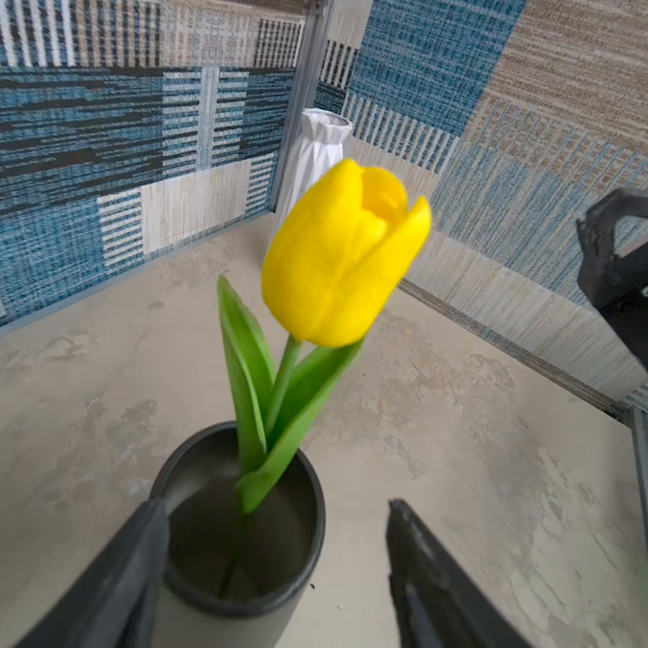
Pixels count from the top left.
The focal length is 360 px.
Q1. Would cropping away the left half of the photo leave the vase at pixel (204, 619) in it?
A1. no

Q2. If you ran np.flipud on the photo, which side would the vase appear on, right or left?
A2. left

